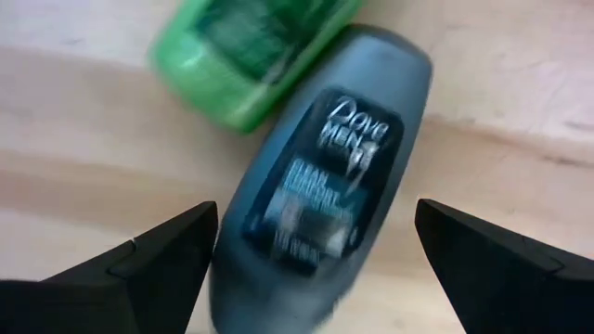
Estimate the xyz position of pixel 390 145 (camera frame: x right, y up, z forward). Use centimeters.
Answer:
(2.4, 0.5, 7.6)

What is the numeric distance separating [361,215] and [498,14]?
0.071 metres

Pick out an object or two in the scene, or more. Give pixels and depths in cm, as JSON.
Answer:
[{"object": "grey oval bottle", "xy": [319, 186], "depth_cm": 7.4}, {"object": "bright green tube", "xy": [247, 46], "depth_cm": 7.3}]

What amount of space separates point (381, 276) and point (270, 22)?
109 mm

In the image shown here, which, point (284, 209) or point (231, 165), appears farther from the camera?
point (231, 165)

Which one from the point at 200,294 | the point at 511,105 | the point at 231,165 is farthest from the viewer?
the point at 200,294

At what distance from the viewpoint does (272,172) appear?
0.251ft

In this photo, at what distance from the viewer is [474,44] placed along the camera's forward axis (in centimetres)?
9.0

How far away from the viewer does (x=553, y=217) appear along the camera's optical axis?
10.9 centimetres

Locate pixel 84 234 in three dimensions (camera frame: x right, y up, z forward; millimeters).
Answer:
(-99, -32, 141)

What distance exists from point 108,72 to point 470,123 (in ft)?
0.415

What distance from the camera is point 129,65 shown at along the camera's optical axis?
0.106 meters

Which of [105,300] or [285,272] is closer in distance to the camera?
[105,300]

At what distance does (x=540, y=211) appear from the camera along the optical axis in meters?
0.108

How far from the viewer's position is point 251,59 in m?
0.074

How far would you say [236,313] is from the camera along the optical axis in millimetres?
82

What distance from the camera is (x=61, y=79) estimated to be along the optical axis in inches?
4.37
